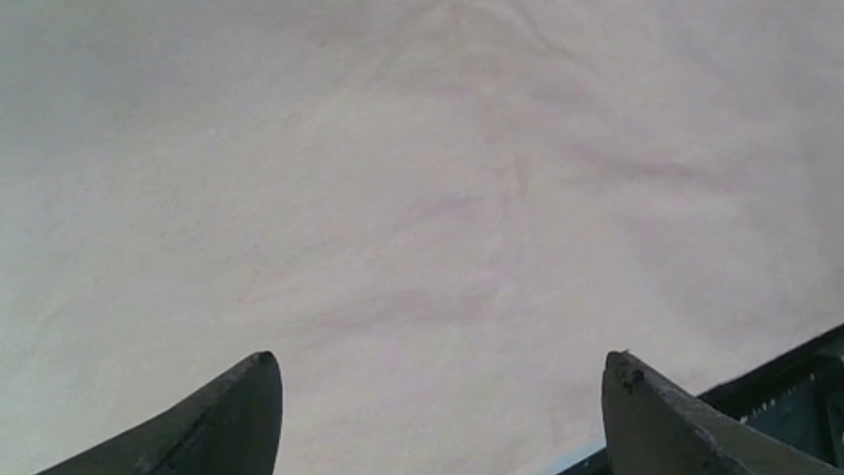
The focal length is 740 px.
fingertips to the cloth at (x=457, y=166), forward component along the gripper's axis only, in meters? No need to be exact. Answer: Close to 0.18 m.
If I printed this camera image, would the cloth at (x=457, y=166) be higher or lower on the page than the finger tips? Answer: The cloth at (x=457, y=166) is higher in the camera image.
